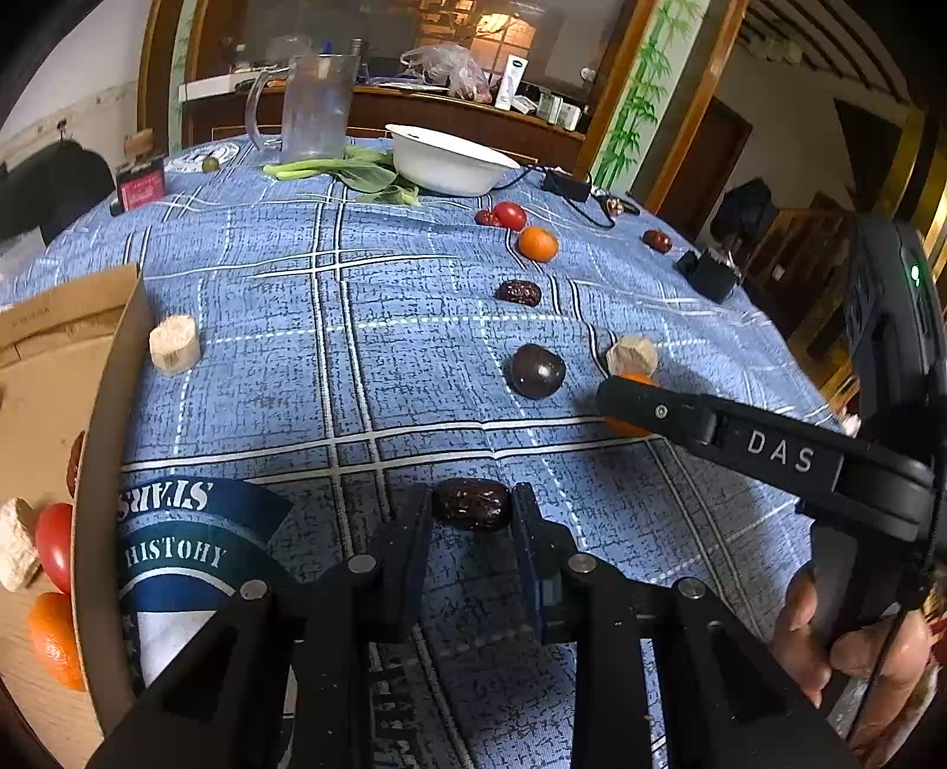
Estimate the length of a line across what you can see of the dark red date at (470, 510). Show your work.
Actual span ≈ 1.8 cm
Endpoints: (469, 531), (473, 478)
Span in the image = √((473 − 469)² + (531 − 478)²) = 53 px
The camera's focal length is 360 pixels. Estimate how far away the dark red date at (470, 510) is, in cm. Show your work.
Distance = focal length × actual span ÷ span in the image = 360 × 1.8 ÷ 53 = 12.2 cm
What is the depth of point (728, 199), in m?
2.185
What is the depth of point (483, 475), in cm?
14.3
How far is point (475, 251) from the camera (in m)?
0.266
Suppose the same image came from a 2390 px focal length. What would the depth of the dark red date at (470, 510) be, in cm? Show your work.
Distance = focal length × actual span ÷ span in the image = 2390 × 1.8 ÷ 53 = 81.2 cm
